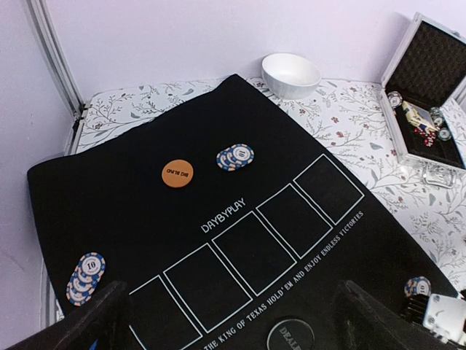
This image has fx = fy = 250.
For a 0.02m opening, is the orange disc narrow enough? -> No
Does the orange disc or the round grey button sit farther from the camera? -> The orange disc
